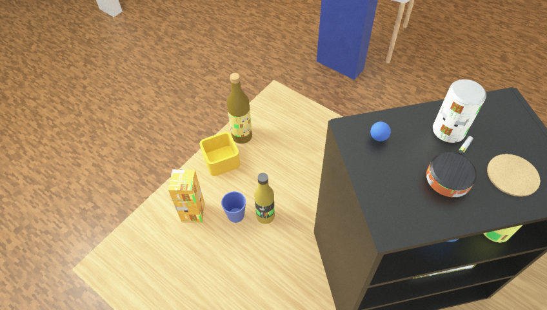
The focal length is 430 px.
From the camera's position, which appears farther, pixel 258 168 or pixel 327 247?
pixel 258 168

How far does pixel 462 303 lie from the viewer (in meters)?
1.22

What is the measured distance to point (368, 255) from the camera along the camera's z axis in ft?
2.66

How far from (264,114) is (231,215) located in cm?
48.1

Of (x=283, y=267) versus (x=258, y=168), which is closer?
(x=283, y=267)

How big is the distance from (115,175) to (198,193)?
1.08 m

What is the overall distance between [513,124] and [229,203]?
837mm

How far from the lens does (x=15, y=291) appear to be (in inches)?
74.52

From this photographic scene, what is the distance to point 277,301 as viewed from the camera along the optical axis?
124.8 cm

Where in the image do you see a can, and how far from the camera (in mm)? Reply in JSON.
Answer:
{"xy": [458, 110], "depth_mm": 812}

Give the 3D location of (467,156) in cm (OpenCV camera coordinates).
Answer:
(38.9, 0.3, 86.9)

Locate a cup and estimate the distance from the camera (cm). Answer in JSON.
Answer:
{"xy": [234, 205], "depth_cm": 141.0}

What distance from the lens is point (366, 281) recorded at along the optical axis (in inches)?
34.13

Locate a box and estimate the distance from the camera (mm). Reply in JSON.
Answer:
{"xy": [187, 196], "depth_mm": 1261}

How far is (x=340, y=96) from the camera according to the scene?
253.5 cm

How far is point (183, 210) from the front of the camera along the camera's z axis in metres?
1.34

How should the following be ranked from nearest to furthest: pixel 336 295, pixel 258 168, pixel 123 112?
pixel 336 295 < pixel 258 168 < pixel 123 112

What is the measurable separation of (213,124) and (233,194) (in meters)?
1.12

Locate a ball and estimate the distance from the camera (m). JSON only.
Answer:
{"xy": [380, 131], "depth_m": 0.865}

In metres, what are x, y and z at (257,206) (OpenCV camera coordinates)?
(-0.048, 0.158, 1.318)

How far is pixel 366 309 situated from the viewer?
3.434 feet
